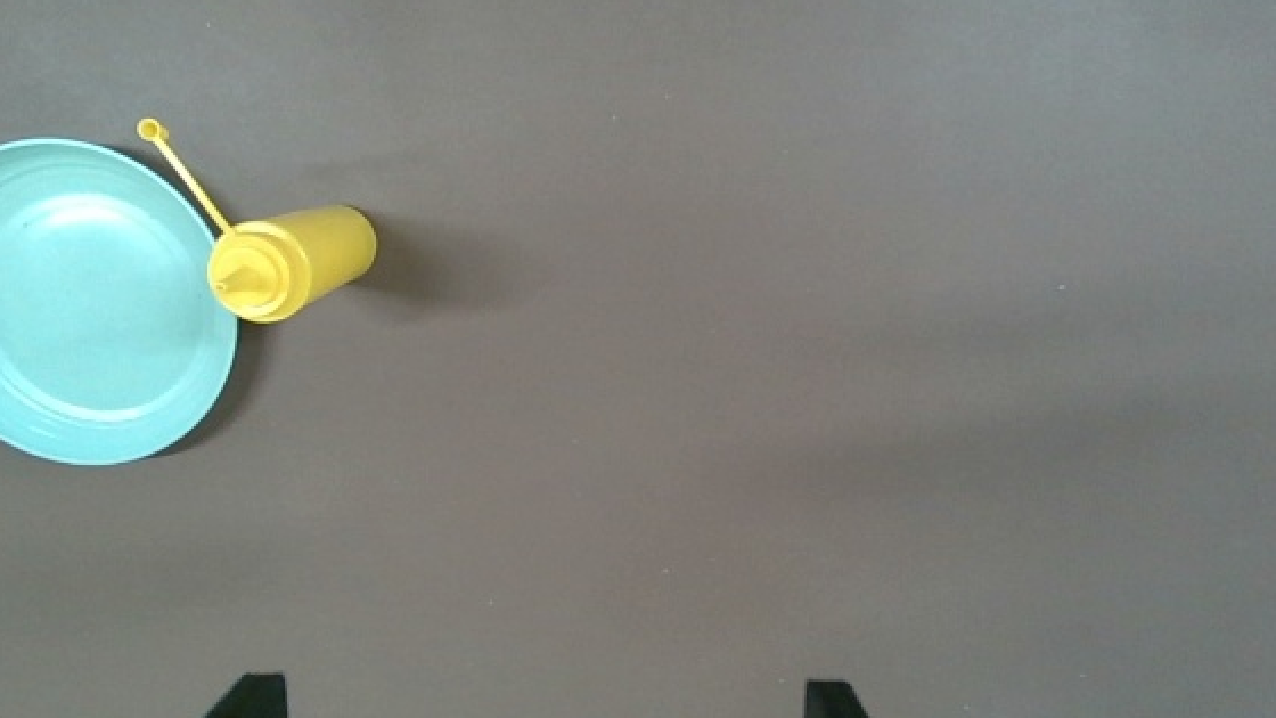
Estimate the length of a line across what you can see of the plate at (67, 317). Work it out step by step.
Physical size ≈ 19.8 cm
Edge pixels: (20, 142), (112, 464)
Size in pixels = √((112 − 20)² + (464 − 142)²) = 335 px
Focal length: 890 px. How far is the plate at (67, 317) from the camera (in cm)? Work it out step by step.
Depth = focal length × physical size / size in pixels = 890 × 19.8 / 335 = 52.6 cm
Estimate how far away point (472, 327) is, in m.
0.552
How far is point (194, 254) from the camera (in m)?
0.532
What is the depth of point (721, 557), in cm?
59.3
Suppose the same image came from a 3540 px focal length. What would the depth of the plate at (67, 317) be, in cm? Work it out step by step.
Depth = focal length × physical size / size in pixels = 3540 × 19.8 / 335 = 209.2 cm
